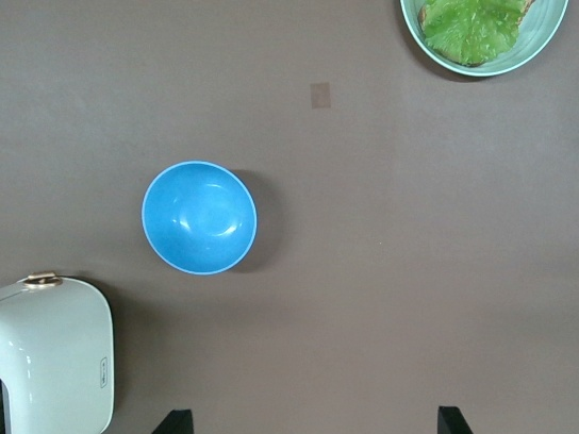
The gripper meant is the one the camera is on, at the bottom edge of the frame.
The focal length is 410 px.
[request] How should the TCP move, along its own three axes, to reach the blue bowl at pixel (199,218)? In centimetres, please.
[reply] The move is 17.5 cm to the left, 8.3 cm up and 37.1 cm forward.
